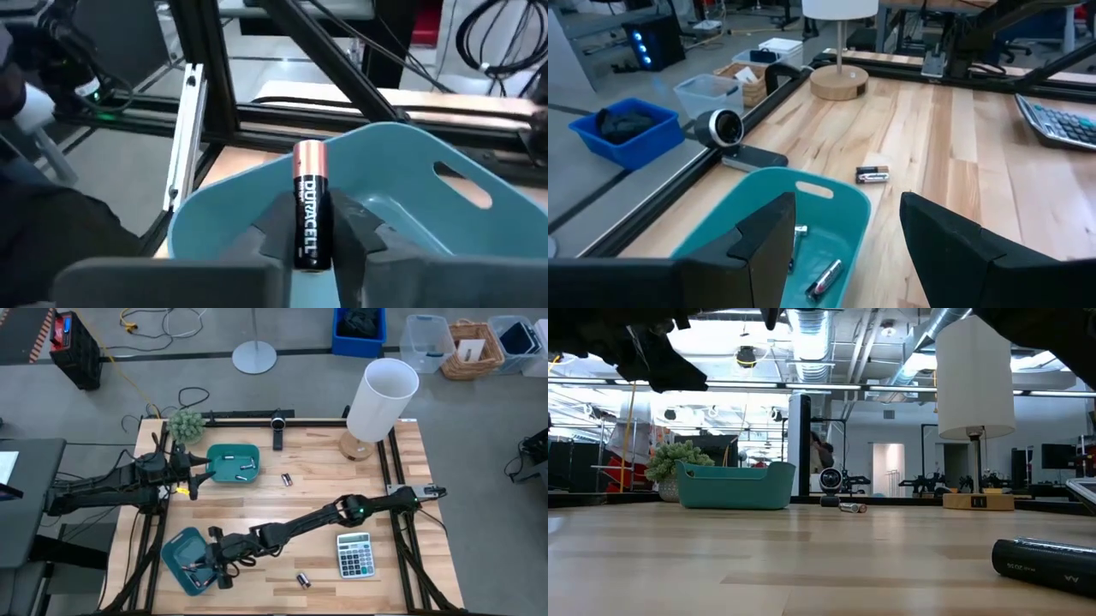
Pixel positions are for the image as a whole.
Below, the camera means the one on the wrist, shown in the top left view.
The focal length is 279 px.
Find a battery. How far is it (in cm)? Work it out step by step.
Location: (309, 210)
Edges: (312, 139), (314, 269)
Span in pixels = √((314 - 312)² + (269 - 139)²) = 130 px
True span ≈ 4.5 cm
Distance from the camera = focal length · true span / span in pixels = 279 · 4.5 / 130 = 9.7 cm
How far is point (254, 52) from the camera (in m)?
2.311
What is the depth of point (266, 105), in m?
0.371
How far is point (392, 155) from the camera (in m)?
0.236
